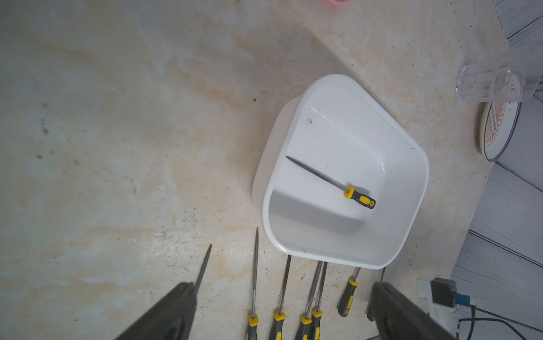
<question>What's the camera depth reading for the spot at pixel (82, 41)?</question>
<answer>13.5 cm.</answer>
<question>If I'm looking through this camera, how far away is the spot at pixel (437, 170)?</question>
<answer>41.4 cm.</answer>
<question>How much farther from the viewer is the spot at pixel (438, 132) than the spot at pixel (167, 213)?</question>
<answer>19.8 cm.</answer>
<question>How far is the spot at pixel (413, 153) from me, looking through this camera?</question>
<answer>25.1 cm.</answer>
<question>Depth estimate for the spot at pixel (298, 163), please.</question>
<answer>23.4 cm.</answer>
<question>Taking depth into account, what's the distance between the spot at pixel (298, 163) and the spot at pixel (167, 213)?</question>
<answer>15.1 cm.</answer>
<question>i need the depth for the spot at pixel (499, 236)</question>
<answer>59.3 cm.</answer>
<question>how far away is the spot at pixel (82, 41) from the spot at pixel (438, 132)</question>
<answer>52.5 cm.</answer>
